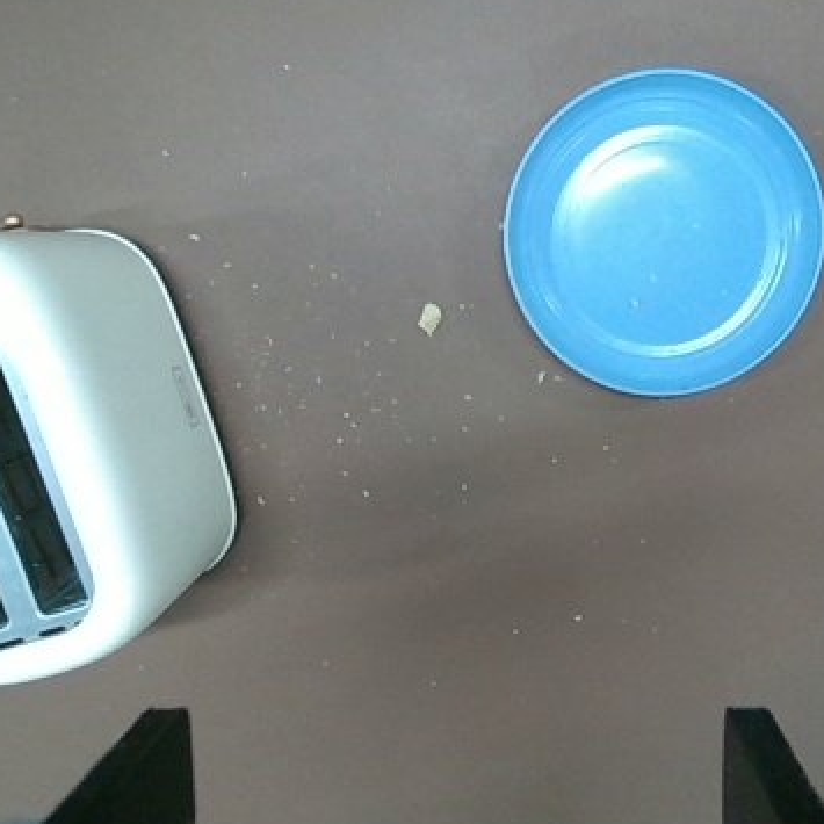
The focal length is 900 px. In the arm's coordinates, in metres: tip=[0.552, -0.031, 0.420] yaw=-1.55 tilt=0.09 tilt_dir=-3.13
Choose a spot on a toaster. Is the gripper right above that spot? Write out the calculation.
Toaster: at (3, 386)
Spot straight below the gripper: (503, 364)
Gap right in the image: about -0.251 m
Gap up in the image: about 0.014 m (measured in the arm's xy plane; from this camera angle, the point appears below the landing spot)
Image right, in the arm's axes = (cos(yaw), sin(yaw)) = (cos(-1.55), sin(-1.55)) = (0.021, -1.000)
Image up, in the arm's axes = (-sin(yaw), cos(yaw)) = (1.000, 0.021)
Move = gap right * image right + gap up * image up = -0.251 * (0.021, -1.000) + 0.014 * (1.000, 0.021) = (0.009, 0.251) m
New position = tip + move = (0.552, -0.031) + (0.009, 0.251) = (0.561, 0.220) m
Length of the move = sqrt(0.009^2 + 0.251^2) = 0.251 m
Lined up (within 0.02 m)? 0.251 >= 0.02, so no
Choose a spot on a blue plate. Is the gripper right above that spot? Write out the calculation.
Blue plate: at (667, 207)
Spot straight below the gripper: (503, 364)
Gap right in the image: about 0.104 m
Gap up in the image: about 0.099 m
Image right, in the arm's axes = (cos(yaw), sin(yaw)) = (cos(-1.55), sin(-1.55)) = (0.021, -1.000)
Image up, in the arm's axes = (-sin(yaw), cos(yaw)) = (1.000, 0.021)
Move = gap right * image right + gap up * image up = 0.104 * (0.021, -1.000) + 0.099 * (1.000, 0.021) = (0.101, -0.102) m
New position = tip + move = (0.552, -0.031) + (0.101, -0.102) = (0.653, -0.133) m
Length of the move = sqrt(0.101^2 + (-0.102)^2) = 0.144 m
Lined up (within 0.02 m)? 0.144 >= 0.02, so no
